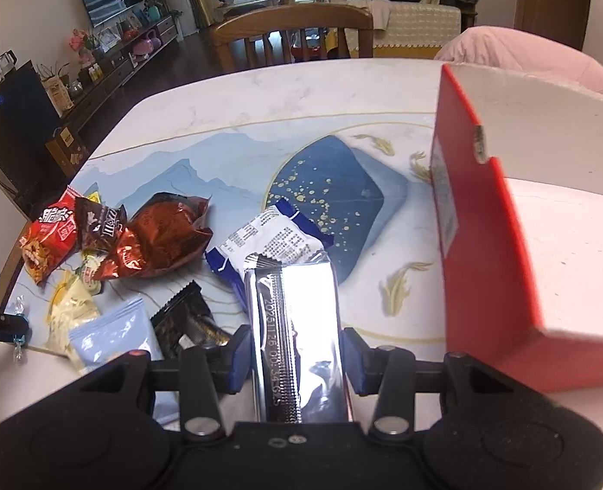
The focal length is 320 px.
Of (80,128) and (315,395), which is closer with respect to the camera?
(315,395)

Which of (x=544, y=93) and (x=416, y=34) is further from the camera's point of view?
(x=416, y=34)

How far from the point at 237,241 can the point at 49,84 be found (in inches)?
99.38

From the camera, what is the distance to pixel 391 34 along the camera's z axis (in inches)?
58.12

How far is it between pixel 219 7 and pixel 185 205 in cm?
342.8

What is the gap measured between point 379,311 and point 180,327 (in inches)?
5.08

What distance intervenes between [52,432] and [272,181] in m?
0.272

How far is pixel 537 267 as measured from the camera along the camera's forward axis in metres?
0.202

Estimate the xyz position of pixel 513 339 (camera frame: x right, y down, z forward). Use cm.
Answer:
(7.5, 3.2, 9.2)

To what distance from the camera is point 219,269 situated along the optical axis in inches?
8.92

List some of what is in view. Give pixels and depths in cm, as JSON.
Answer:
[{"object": "brown foil bag", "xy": [163, 241], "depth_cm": 21.3}, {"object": "table", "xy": [262, 102], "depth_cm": 39.6}, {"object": "black packet", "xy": [189, 323], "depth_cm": 19.1}, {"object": "pale blue pouch", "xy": [111, 340], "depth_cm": 17.2}, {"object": "silver foil snack packet", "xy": [295, 323], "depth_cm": 13.5}, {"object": "pink cushion", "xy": [521, 55], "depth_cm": 50.2}]

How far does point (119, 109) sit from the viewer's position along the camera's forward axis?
230.6 centimetres

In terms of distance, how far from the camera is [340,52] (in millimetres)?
1606

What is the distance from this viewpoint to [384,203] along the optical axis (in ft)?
0.858

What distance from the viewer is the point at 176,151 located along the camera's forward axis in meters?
0.357

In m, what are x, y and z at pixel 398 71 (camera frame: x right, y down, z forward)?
(0.145, -0.261, 0.418)

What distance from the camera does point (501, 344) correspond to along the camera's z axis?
0.101 metres

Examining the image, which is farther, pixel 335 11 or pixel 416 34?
pixel 416 34
